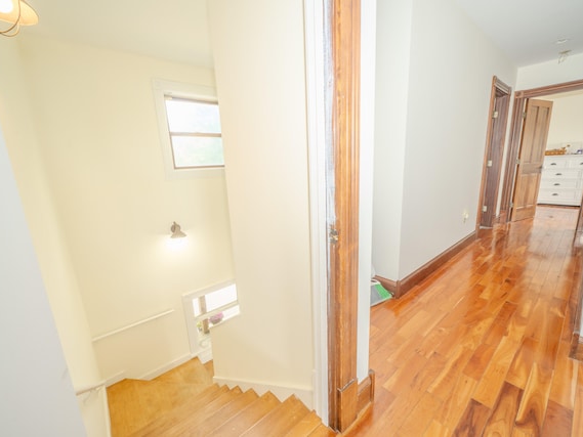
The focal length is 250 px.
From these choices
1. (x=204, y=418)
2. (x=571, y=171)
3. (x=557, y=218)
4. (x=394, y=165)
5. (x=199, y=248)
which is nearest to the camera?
(x=204, y=418)

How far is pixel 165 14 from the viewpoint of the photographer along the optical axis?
80.8 inches

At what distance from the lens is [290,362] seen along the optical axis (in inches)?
53.2

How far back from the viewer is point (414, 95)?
6.36 feet

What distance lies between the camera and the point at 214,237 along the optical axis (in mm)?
3653

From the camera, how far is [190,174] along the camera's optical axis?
129 inches

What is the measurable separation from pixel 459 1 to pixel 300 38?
2.37 metres

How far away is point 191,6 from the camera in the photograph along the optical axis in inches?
78.1

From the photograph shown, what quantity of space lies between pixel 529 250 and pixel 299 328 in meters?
3.43

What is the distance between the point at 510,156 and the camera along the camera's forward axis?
13.4ft

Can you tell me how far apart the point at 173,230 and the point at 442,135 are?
3174 mm

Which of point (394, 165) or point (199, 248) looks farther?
point (199, 248)

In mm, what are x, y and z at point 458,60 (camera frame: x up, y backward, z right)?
(1502, -2425, 1587)

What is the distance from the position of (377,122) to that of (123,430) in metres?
3.53

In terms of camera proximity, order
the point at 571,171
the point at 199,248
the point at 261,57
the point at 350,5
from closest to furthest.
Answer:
the point at 350,5 → the point at 261,57 → the point at 199,248 → the point at 571,171

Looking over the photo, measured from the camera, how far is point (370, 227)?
1.07 meters

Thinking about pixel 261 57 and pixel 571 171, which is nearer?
pixel 261 57

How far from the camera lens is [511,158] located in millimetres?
4081

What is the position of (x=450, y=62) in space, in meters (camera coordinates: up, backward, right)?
(1.41, -2.30, 1.43)

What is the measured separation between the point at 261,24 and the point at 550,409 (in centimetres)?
216

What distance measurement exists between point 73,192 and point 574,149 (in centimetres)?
875

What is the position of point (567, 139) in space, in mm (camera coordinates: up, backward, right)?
(1696, -5530, 5931)

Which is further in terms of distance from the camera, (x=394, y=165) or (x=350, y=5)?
(x=394, y=165)
